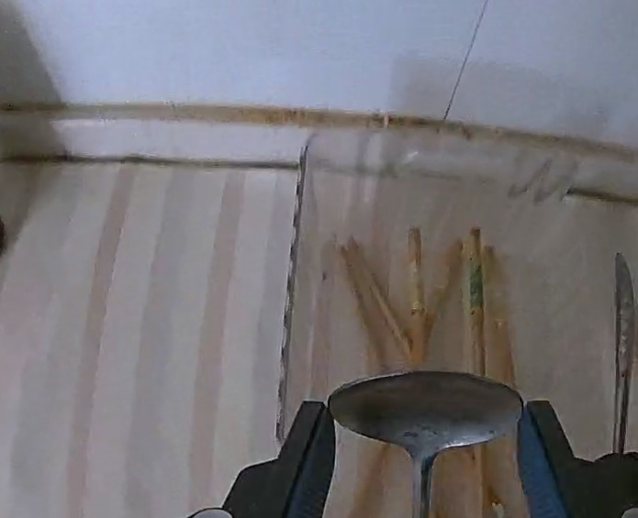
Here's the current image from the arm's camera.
* **depth reading for the surface at [489, 16]:** 25.3 centimetres.
* **depth reading for the surface at [205, 66]:** 31.2 centimetres.
* **depth reading for the surface at [96, 508]:** 30.4 centimetres.
* **depth reading for the surface at [296, 297]:** 35.8 centimetres.
* **depth reading for the surface at [581, 182]:** 36.5 centimetres.
* **depth reading for the surface at [563, 188]:** 36.9 centimetres.
